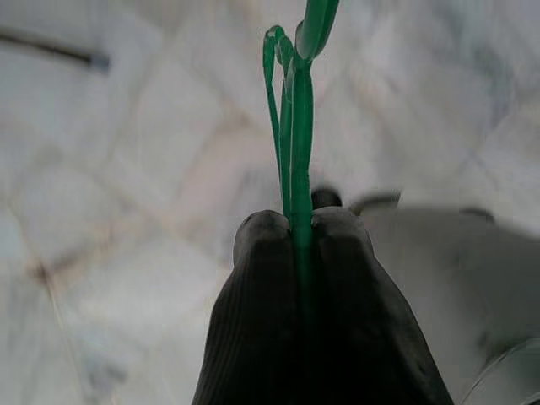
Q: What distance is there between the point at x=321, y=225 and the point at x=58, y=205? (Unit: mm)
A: approximately 696 mm
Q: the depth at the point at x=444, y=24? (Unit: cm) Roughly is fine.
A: approximately 59 cm
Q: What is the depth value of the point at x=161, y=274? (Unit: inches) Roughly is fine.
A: approximately 25 in
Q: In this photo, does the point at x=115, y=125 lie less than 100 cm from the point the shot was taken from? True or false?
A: true
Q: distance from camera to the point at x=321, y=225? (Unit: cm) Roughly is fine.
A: approximately 8 cm
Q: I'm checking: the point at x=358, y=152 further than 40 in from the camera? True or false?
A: false
